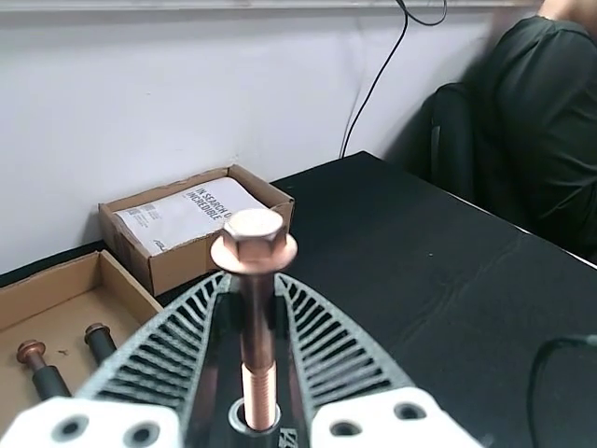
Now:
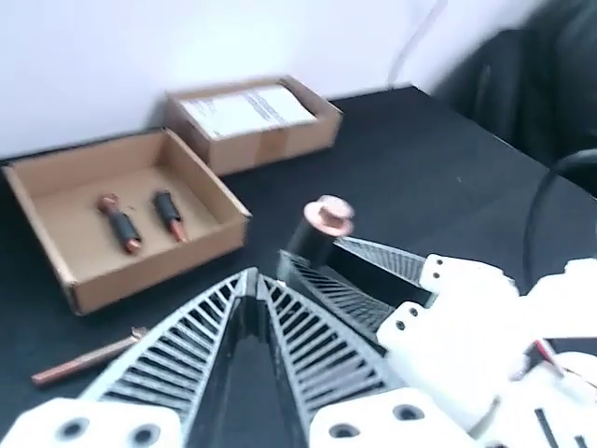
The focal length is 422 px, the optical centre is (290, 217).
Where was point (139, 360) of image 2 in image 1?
on the gripper
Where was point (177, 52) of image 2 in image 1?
[110, 161]
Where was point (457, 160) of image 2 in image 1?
[421, 228]
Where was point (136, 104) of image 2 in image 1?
[69, 220]
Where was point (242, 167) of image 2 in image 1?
[192, 275]
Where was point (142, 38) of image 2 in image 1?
[67, 154]
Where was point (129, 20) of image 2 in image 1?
[49, 138]
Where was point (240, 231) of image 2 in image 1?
hidden
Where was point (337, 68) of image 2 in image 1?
[287, 147]
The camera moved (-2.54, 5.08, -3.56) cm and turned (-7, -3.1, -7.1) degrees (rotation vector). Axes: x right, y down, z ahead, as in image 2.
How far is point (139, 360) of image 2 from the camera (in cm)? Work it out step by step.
Match in image 1: it moves with the camera, so can't triangulate
Estimated depth ≈ 8.9 cm
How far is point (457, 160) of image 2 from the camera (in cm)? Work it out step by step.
Match in image 1: (421, 228)
Lens distortion: small
Corrected for the turn = (421, 228) rotated by (7, 3.1, 7.1) degrees = (448, 194)
Disparity in y = 194 - 160 = 34 px
Pixels from centre = 194 - 217 = -23 px
Depth = (focal length × move down - pixels from centre × move ahead) / disparity = (422 × 5.08 - (-23) × (-3.56)) / 34 = (2143.76 - 81.88) / 34 = 2061.88 / 34 = 60.6 cm
